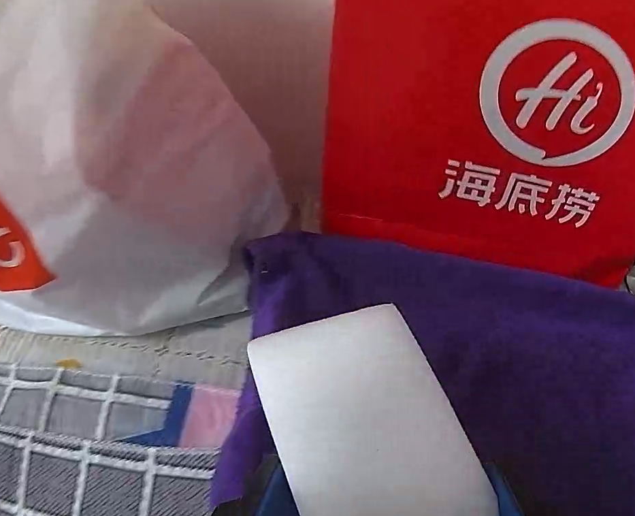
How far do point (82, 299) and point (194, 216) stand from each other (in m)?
0.073

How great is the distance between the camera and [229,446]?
0.169 meters

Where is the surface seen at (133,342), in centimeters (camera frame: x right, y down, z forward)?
(-11.6, 4.6, 24.0)

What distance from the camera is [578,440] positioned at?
0.196 metres

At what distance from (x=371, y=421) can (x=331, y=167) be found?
0.527 ft

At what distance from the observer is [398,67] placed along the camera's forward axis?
0.185 metres

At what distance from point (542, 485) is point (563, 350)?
0.100 meters

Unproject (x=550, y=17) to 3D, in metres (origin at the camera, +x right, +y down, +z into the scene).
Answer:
(0.096, -0.119, 0.148)

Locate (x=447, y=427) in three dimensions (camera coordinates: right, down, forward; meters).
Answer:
(0.035, 0.046, 0.104)

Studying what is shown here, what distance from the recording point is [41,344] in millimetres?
236

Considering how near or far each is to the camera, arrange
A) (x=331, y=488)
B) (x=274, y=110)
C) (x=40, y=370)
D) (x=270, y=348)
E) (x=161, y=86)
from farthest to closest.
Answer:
(x=274, y=110) → (x=40, y=370) → (x=161, y=86) → (x=270, y=348) → (x=331, y=488)

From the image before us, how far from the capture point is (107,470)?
0.605ft

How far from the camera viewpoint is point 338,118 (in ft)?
0.694

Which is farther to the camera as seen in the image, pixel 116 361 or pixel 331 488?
pixel 116 361

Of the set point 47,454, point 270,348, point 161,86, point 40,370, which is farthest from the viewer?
point 40,370

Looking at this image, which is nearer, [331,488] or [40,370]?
[331,488]

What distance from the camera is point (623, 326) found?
245mm

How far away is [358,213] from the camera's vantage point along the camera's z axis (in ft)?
0.832

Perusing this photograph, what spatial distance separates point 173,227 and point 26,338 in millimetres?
158

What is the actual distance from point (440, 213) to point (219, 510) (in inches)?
8.05

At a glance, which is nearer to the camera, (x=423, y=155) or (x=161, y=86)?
(x=161, y=86)

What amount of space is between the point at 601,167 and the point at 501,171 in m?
0.060

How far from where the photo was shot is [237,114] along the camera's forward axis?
0.208 m
